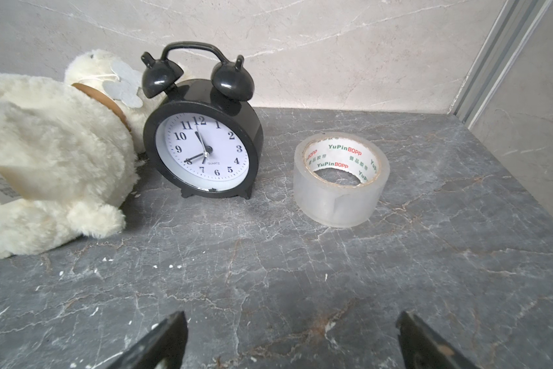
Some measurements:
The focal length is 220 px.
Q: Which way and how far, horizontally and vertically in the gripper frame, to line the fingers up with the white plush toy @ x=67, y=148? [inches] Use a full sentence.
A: To center the white plush toy @ x=67, y=148 on the tool axis, the gripper moves 6.6 in to the left and 1.8 in up.
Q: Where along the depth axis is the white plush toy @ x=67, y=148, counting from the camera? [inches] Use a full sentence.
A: The range from the camera to the white plush toy @ x=67, y=148 is 6.3 in.
